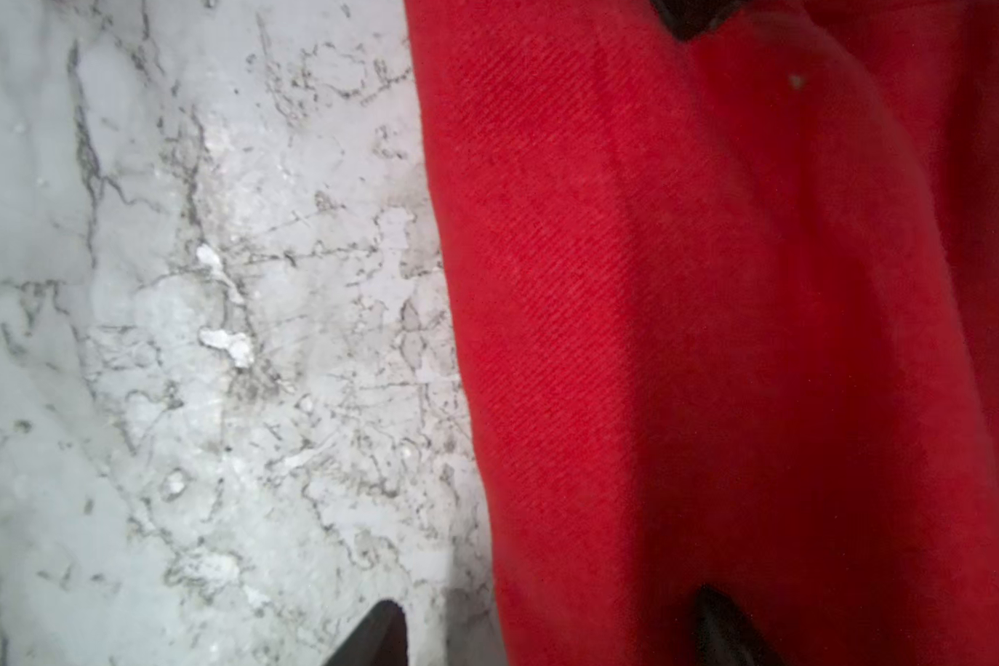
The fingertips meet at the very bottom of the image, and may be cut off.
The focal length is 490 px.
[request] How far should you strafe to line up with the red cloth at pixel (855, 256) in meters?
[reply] 0.059 to the right
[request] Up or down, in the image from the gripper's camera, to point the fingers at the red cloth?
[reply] up
